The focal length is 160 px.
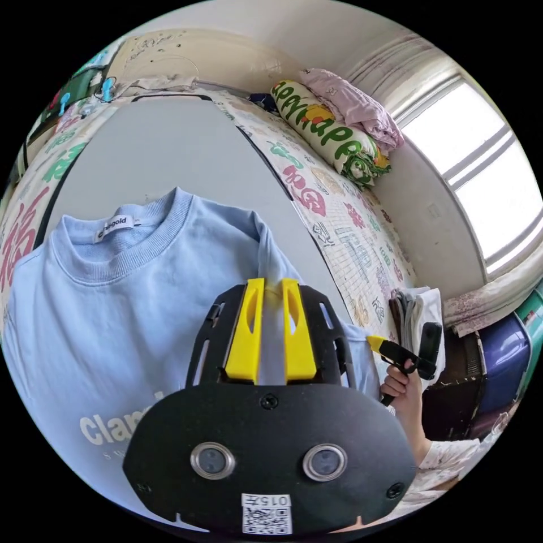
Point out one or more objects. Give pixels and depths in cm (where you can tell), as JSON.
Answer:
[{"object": "smooth grey board", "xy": [164, 153], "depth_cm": 34.6}, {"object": "light blue long sleeve", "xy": [113, 317]}]

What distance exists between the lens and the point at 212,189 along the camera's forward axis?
38.0 cm

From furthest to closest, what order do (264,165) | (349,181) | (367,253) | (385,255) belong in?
1. (349,181)
2. (385,255)
3. (367,253)
4. (264,165)

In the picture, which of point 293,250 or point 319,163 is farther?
point 319,163

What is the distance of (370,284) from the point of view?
642mm

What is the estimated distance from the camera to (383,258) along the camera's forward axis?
0.914 meters

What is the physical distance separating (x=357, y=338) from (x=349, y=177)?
61.21 inches

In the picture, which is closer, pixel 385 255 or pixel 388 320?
pixel 388 320

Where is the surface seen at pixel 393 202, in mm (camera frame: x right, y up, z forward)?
(1455, 896, 1481)

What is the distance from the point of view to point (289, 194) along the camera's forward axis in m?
0.549

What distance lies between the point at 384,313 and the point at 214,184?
85.2 centimetres

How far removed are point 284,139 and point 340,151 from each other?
0.465 meters

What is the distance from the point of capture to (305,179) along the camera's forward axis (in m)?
0.730

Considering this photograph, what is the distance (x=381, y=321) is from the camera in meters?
0.593

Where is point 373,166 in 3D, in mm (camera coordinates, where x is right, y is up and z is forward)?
(1034, 1139, 1209)

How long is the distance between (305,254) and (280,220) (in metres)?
0.126

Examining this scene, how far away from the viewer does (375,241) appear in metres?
0.937

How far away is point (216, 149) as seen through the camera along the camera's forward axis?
1.517 ft
